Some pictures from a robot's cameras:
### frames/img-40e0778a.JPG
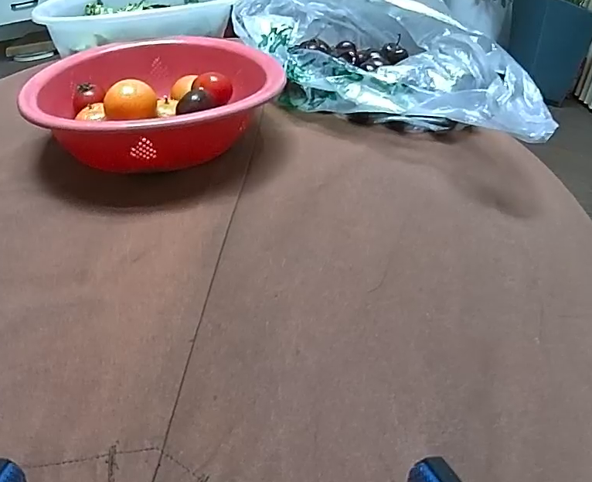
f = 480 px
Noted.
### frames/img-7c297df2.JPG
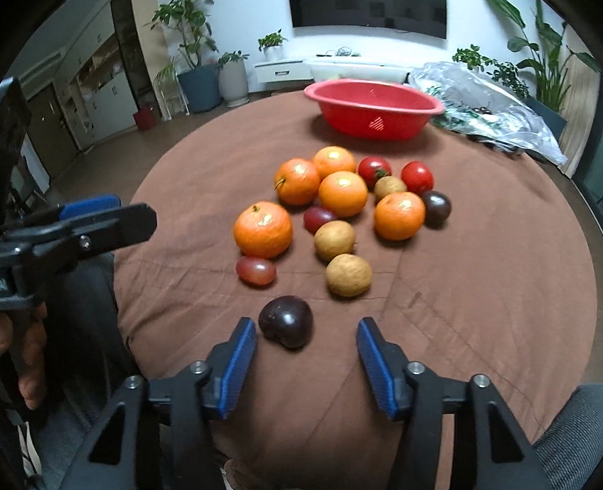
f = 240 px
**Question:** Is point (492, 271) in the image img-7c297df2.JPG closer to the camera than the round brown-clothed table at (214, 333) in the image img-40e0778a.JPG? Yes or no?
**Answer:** Yes

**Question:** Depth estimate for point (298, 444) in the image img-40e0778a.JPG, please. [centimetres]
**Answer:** 17.9

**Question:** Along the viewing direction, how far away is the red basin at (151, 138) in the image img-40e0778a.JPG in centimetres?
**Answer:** 27.6

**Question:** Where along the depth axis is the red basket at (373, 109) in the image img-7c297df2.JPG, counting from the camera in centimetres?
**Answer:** 21.5

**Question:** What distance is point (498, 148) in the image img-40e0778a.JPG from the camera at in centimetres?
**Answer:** 42.4

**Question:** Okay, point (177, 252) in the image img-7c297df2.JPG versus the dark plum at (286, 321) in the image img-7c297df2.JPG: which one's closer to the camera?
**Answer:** dark plum at (286, 321) in the image img-7c297df2.JPG

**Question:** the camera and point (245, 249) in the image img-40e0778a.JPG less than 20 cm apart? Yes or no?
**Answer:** No

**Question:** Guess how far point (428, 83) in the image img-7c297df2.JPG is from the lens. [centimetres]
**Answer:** 30.0

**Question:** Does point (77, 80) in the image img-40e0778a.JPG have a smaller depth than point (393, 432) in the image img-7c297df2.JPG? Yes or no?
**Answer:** No

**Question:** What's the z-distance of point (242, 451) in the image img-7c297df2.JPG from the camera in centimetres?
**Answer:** 8.4

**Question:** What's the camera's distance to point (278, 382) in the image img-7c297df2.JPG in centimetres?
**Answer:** 11.0

